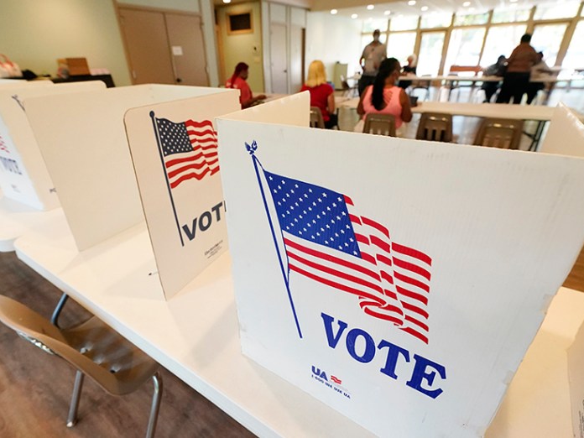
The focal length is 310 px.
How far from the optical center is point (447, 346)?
47 centimetres

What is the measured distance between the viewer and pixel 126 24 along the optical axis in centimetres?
452

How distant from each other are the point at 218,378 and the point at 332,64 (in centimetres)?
1207

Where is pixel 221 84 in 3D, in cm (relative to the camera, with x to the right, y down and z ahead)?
(-153, -287, 655)

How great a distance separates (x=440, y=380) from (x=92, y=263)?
1096 millimetres

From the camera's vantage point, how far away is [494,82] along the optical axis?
24.8 ft

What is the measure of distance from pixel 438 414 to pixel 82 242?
47.1 inches

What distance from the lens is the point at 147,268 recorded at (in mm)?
1050

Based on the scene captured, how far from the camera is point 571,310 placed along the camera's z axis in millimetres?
878

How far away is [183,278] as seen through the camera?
97 cm

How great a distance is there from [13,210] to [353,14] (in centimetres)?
1180

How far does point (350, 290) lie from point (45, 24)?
203 inches

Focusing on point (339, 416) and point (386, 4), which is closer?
point (339, 416)

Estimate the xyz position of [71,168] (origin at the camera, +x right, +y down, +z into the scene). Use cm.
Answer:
(-75, -17, 101)

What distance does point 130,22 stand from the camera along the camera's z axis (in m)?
4.57

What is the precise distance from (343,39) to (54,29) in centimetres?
1013

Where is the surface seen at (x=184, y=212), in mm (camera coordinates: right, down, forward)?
(-330, -19, 924)

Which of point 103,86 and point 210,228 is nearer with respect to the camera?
point 210,228

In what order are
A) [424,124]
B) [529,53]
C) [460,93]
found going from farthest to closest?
1. [460,93]
2. [529,53]
3. [424,124]

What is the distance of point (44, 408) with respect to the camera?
1.34 m

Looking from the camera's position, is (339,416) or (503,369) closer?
(503,369)

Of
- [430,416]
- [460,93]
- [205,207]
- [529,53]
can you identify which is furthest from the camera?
[460,93]

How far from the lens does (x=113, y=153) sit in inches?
45.4
